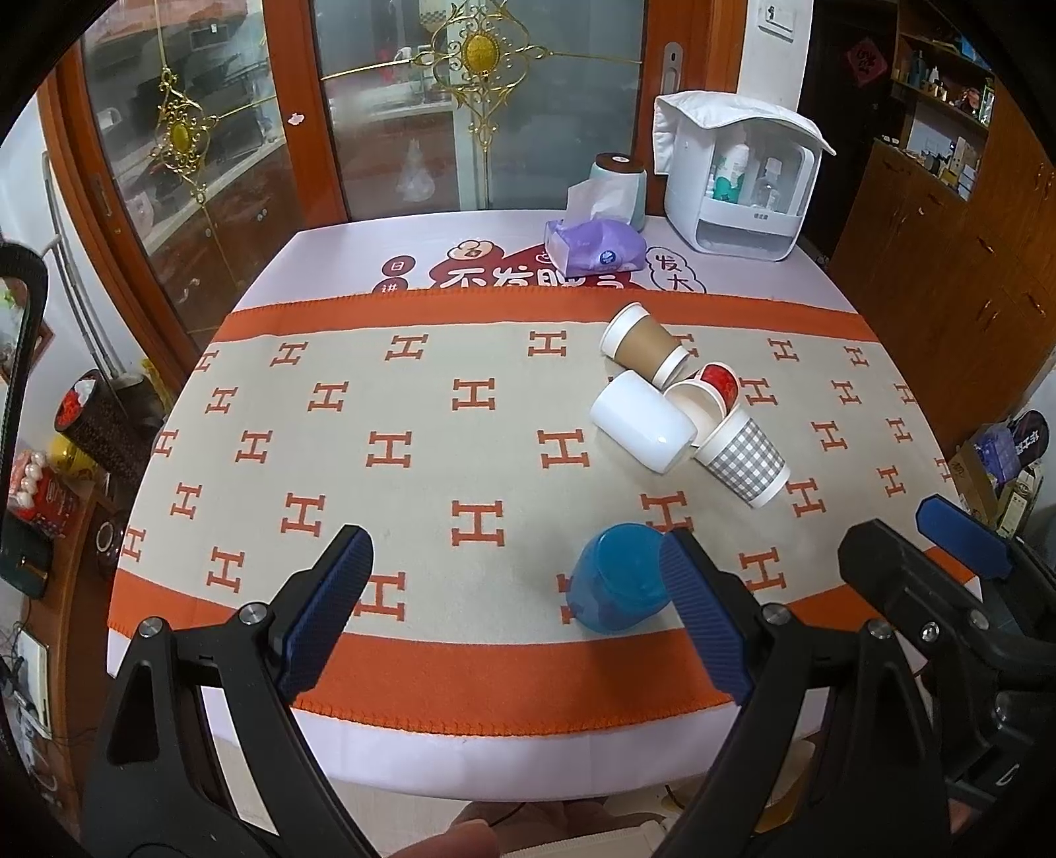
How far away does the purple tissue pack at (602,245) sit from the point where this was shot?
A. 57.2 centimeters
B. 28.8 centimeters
A
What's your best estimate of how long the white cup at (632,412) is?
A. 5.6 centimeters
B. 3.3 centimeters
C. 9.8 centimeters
C
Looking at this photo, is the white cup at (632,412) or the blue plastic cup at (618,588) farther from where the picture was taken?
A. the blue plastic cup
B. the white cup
B
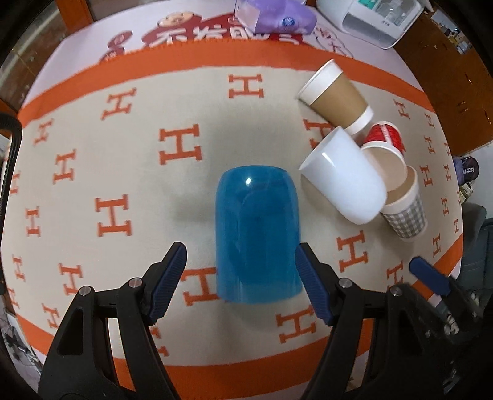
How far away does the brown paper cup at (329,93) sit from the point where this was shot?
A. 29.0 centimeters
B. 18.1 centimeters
B
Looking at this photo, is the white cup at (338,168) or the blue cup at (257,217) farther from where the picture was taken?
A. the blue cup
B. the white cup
B
